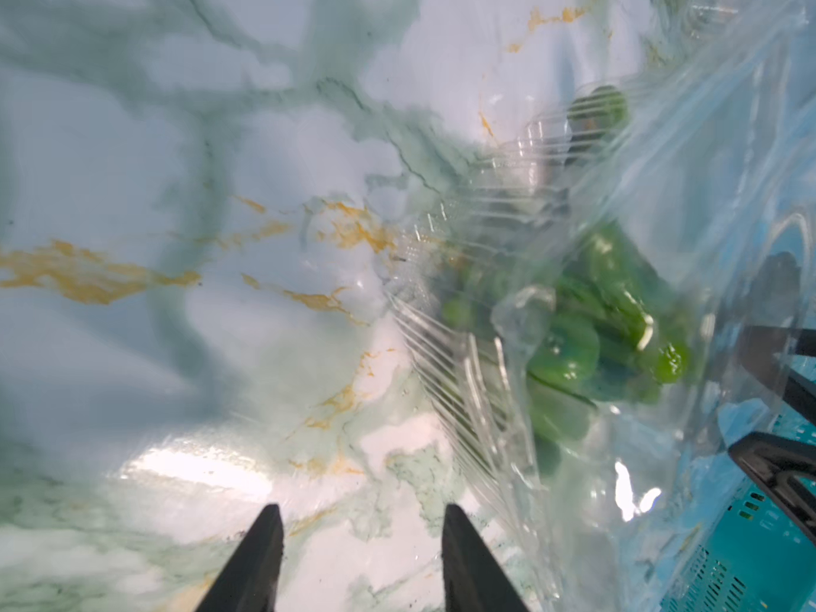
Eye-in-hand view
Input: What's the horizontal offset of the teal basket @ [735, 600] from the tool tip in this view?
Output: Right by 321 millimeters
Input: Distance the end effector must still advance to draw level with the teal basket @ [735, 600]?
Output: 129 millimeters
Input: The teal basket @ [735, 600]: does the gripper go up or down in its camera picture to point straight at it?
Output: Down
